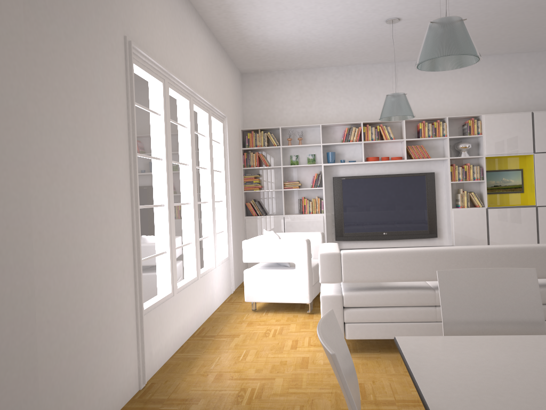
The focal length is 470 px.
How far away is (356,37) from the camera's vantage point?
259 inches

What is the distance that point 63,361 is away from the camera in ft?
8.00

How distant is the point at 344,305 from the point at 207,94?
314 cm

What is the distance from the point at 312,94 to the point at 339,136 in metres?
0.88

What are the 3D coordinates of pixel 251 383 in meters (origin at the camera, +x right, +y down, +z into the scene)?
(-0.16, 1.35, 3.41)

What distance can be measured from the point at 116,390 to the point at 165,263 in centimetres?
131

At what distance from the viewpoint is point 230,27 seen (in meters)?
6.00

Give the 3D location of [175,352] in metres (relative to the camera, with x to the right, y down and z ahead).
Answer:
(-0.86, 1.39, 4.17)

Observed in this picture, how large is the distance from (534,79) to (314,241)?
4747 mm

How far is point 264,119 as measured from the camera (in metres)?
8.22

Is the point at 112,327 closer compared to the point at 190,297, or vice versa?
the point at 112,327

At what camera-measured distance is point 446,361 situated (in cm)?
169

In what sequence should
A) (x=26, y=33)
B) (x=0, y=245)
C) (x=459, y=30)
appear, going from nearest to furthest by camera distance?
(x=0, y=245) → (x=26, y=33) → (x=459, y=30)

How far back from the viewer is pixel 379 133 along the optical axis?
769 centimetres

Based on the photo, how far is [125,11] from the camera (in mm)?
3409

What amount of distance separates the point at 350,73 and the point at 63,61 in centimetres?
615

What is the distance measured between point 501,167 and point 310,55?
3594mm

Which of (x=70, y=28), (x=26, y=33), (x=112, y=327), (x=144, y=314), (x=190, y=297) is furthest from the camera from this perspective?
(x=190, y=297)

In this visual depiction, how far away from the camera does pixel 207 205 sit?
571 cm

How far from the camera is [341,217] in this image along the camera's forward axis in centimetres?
791

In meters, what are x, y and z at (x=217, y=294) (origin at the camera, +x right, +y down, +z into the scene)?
(-0.68, 1.22, 5.82)

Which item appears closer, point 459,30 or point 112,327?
point 112,327

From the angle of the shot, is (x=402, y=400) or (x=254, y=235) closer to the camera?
(x=402, y=400)
